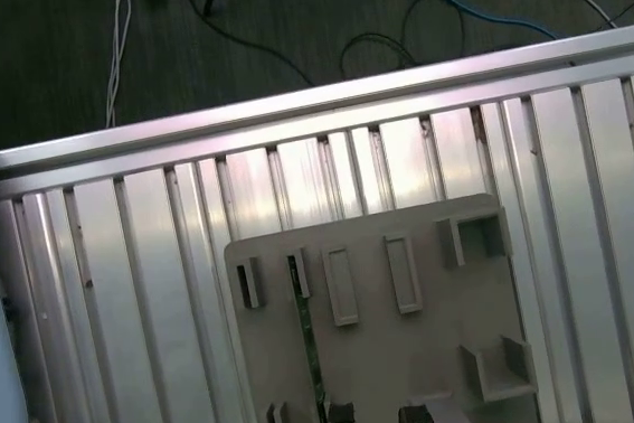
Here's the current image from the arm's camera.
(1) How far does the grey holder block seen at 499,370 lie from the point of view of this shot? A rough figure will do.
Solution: About 33 centimeters
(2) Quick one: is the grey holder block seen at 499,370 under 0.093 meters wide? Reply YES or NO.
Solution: YES
